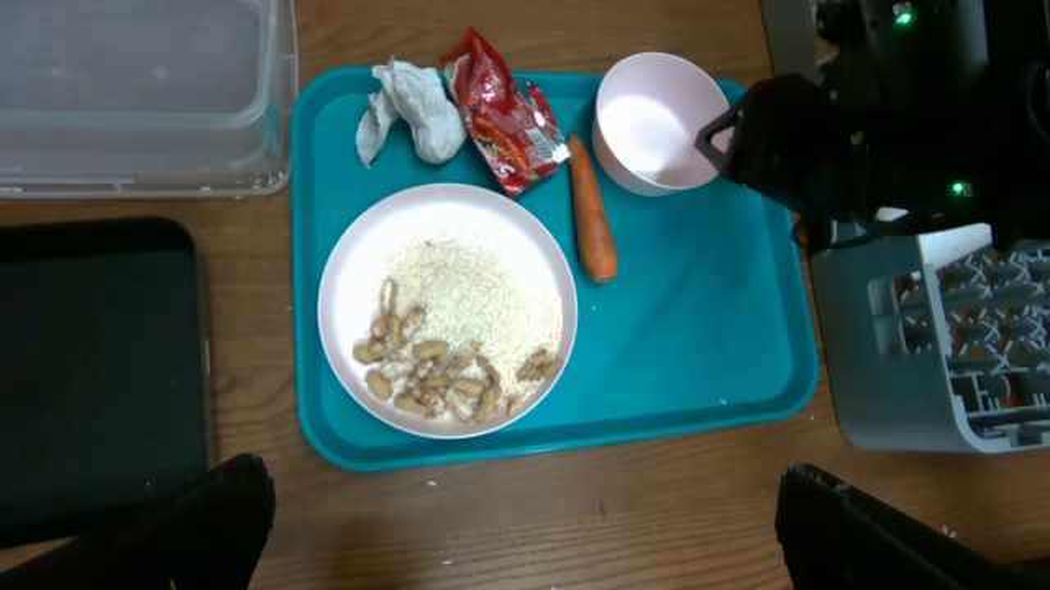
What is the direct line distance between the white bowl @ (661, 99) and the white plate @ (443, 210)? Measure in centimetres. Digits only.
21.4
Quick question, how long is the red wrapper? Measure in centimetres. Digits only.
12.0
